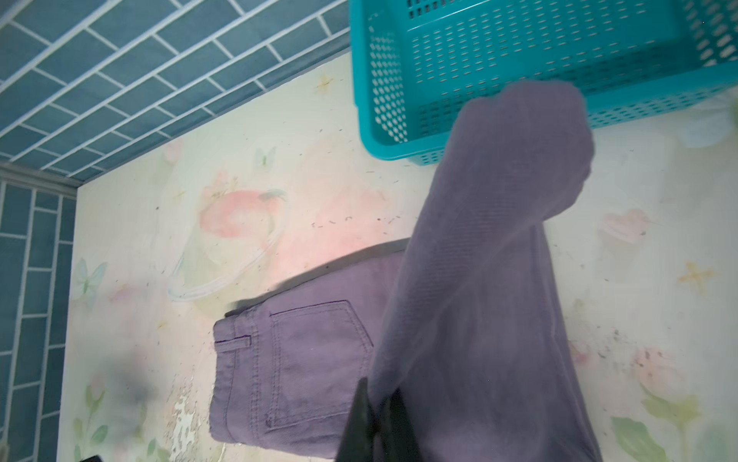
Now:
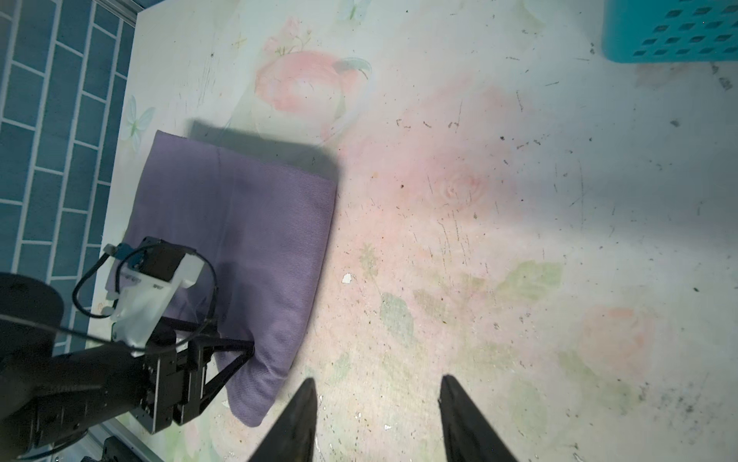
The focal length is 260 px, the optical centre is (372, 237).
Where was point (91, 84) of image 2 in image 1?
[35, 258]
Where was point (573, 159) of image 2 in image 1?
[419, 221]
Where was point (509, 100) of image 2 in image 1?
[375, 196]
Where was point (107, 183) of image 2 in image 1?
[61, 344]
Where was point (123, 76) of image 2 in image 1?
[69, 242]
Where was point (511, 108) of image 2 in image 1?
[378, 200]
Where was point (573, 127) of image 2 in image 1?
[413, 203]
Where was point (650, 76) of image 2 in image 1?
[439, 168]
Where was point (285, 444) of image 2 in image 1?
on the gripper
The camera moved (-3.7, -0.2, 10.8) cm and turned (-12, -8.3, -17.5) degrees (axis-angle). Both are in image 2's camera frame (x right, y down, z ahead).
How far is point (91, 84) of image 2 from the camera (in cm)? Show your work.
In image 1: (35, 258)
Lens distortion: small, but non-square pixels can throw off triangulation
Depth by eye ~ 49.0 cm
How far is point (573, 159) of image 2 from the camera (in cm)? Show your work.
In image 1: (419, 221)
Lens distortion: small
Without the rotation = (419, 221) rotated by (12, 8.3, 17.5) degrees = (472, 186)
Disparity in x = 472 - 573 = -101 px
Pixels from centre = 472 - 372 = 100 px
Depth = (focal length * move right - pixels from centre * move ahead) / disparity = (260 * (-3.7) - 100 * 10.8) / (-101) = (-962 - 1080) / (-101) = -2042 / (-101) = 20.2 cm
